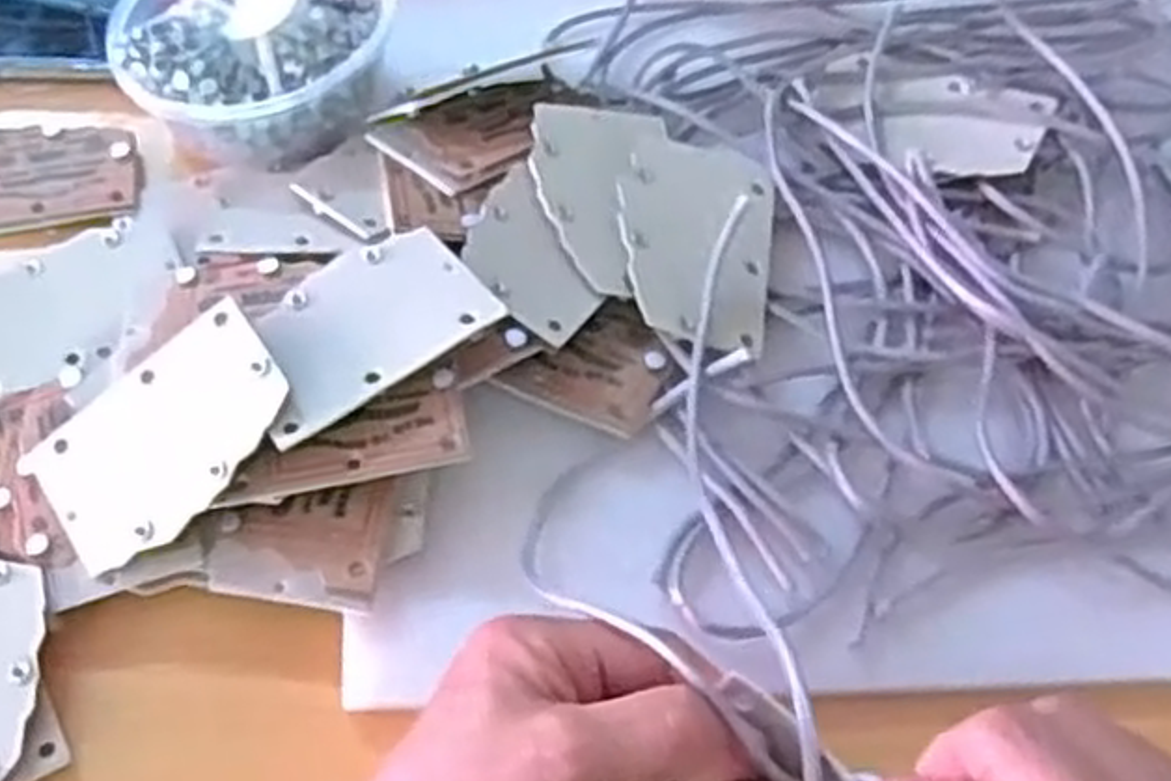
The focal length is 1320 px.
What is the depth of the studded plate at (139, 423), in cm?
41.6
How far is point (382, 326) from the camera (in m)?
0.42
